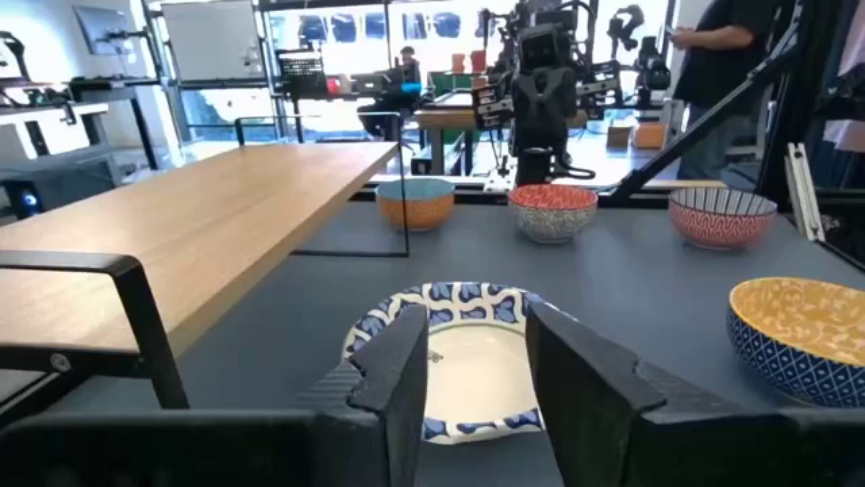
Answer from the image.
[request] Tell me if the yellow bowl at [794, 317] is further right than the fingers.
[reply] yes
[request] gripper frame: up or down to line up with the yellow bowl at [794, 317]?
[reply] down
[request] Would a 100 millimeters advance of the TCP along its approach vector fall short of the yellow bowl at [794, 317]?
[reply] yes
